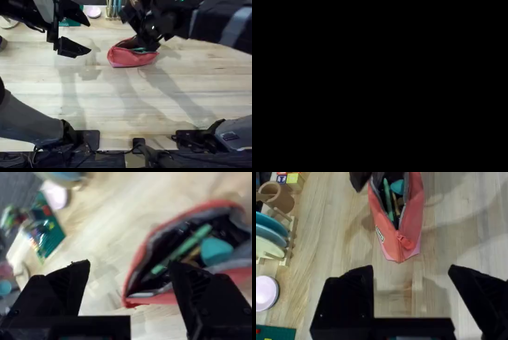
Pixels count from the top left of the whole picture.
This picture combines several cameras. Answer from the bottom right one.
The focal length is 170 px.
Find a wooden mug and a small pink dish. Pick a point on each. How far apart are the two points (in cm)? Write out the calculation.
Wooden mug: at (274, 195), depth: about 40.6 cm
Small pink dish: at (257, 294), depth: about 38.9 cm
Difference across the image: about 23.5 cm
Depth difference = 40.6 - 38.9 = 1.7 cm
Straight-line distance = sqrt(difference across the image^2 + depth difference^2) = sqrt(23.5^2 + 1.7^2) = 23.6 cm
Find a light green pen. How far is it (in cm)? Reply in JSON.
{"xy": [387, 197], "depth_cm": 37.6}
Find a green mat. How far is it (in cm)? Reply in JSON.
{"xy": [276, 333], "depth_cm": 36.8}
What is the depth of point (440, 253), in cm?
37.1
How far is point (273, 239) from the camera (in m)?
0.35
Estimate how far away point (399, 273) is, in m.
0.37
